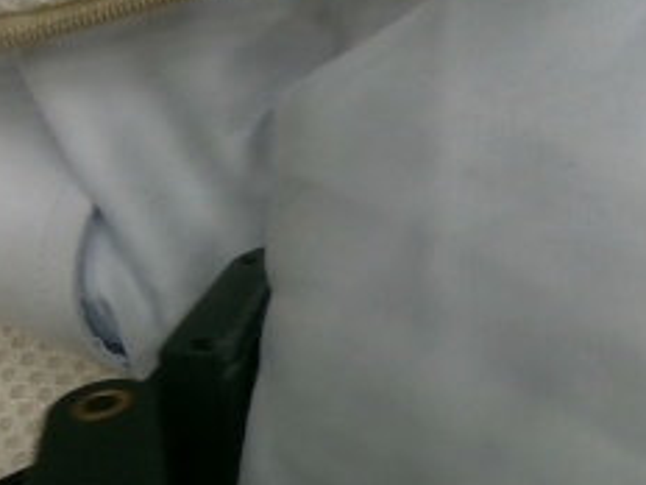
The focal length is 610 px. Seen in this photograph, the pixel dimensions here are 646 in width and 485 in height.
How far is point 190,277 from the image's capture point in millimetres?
110

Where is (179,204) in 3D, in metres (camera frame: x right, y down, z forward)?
(-0.024, -0.006, 0.107)

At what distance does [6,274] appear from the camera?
11.3cm

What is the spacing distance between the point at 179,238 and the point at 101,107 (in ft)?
0.08

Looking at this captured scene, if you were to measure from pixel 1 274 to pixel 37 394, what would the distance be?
2.4cm

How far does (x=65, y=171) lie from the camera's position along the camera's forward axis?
0.369 ft

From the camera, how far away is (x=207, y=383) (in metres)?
0.07

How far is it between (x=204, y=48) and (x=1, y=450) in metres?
0.08

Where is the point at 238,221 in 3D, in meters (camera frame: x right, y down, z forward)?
(-0.014, -0.004, 0.107)

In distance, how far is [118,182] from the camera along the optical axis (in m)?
0.11

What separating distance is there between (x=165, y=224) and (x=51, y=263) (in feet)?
0.07

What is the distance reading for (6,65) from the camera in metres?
0.12

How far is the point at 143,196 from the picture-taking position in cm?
10.8

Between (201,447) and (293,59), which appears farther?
(293,59)

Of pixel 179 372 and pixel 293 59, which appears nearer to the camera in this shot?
pixel 179 372

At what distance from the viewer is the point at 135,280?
0.369 ft
